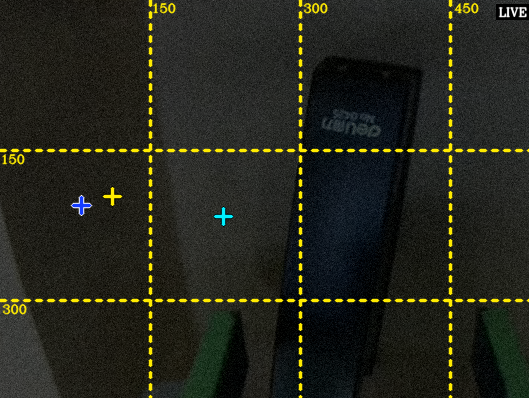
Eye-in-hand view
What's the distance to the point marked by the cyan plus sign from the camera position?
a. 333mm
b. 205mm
b
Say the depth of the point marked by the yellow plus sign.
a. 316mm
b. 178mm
b
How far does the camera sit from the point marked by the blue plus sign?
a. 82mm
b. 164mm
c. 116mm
b
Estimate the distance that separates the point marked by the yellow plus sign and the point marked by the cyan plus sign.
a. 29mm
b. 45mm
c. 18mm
b
